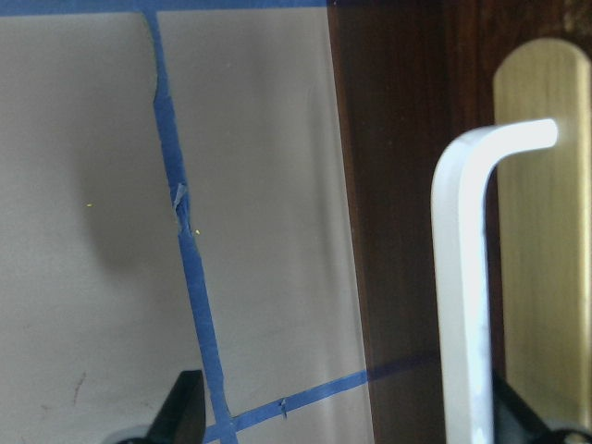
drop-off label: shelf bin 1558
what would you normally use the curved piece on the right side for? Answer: pulling something open
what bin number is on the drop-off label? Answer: the drop-off label says bin 1558.
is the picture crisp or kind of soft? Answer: a bit soft and grainy
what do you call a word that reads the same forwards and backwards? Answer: a palindrome
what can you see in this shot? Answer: white handle, brass-colored plate, dark wood, blue tape, pale surface, dark gripper tips
ok so the brass plate @ 546,232 and the surface at 265,103, which one is further away from the camera in this shot Answer: The farther one is the surface at 265,103.
